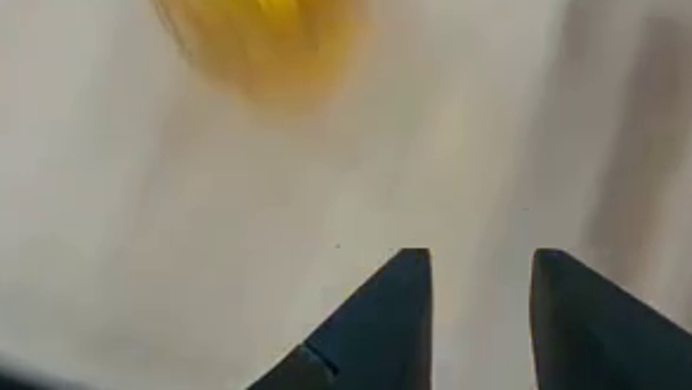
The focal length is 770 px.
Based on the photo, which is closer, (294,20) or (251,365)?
(294,20)

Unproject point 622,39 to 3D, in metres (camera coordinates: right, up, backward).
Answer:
(0.155, 0.087, -0.412)

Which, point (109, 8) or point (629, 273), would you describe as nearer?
point (109, 8)

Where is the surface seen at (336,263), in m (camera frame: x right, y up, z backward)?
(-0.002, -0.023, -0.263)

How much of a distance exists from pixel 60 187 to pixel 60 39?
0.050 meters

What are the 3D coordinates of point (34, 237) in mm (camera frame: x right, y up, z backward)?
(-102, -14, -264)

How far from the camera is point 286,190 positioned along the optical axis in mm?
264

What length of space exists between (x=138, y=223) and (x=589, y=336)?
0.686 ft

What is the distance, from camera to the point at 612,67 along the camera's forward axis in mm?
412

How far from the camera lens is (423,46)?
0.266 meters

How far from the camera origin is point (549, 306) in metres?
0.090

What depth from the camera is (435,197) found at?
264 millimetres

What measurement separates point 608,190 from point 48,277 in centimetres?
28.4

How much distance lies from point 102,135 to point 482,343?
23.3 centimetres

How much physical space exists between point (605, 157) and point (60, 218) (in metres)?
0.281

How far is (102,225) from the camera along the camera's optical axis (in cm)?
26.4

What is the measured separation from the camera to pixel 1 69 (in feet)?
0.871

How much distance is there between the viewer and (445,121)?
265mm

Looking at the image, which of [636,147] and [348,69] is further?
[636,147]

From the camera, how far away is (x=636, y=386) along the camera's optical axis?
0.217 ft

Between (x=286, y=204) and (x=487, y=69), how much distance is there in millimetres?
84

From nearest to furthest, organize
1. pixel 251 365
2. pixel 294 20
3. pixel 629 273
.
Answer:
pixel 294 20 < pixel 251 365 < pixel 629 273

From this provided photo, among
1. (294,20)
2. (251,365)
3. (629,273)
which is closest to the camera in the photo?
(294,20)
